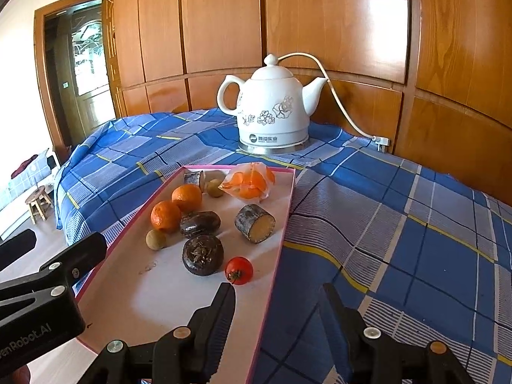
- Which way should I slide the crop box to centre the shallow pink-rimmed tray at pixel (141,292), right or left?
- Left.
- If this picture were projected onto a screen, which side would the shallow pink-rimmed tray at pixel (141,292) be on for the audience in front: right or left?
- Left.
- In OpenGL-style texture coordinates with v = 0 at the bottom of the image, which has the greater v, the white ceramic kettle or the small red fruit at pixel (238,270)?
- The white ceramic kettle.
